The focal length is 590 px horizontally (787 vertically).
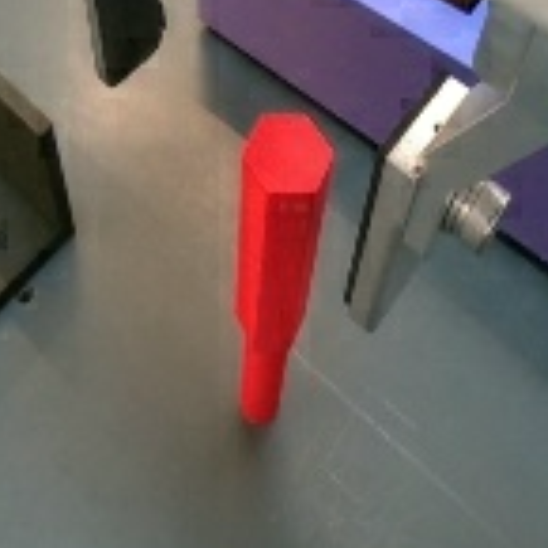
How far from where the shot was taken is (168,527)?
201mm

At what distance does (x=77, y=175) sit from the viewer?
269mm

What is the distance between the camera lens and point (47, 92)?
0.961 ft

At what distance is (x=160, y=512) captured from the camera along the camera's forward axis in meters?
0.202

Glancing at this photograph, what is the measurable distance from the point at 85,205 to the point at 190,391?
3.40 inches

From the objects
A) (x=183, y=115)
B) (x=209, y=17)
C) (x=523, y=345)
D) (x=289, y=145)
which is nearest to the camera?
(x=289, y=145)

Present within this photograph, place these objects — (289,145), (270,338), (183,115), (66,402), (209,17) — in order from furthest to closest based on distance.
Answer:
(209,17), (183,115), (66,402), (270,338), (289,145)

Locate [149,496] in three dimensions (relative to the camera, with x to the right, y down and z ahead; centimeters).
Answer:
(-4.4, 5.9, 20.4)

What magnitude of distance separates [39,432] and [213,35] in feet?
0.615

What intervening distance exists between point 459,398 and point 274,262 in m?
0.111

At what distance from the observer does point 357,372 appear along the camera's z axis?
23.5 cm

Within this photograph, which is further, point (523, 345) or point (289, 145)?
point (523, 345)

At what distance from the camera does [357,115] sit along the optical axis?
0.286 m

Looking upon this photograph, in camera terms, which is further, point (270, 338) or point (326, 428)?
point (326, 428)

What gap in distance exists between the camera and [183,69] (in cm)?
30.7

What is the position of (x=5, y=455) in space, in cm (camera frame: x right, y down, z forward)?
(-9.8, 5.0, 20.6)

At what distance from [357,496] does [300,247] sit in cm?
8.9

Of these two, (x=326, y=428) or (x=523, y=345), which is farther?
(x=523, y=345)

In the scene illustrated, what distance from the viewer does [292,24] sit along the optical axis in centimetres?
28.2

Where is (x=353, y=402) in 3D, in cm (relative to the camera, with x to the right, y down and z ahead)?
(3.0, 3.7, 22.8)

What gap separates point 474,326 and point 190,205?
0.126m

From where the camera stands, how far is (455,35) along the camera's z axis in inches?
9.70

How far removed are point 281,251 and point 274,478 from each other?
0.083 metres
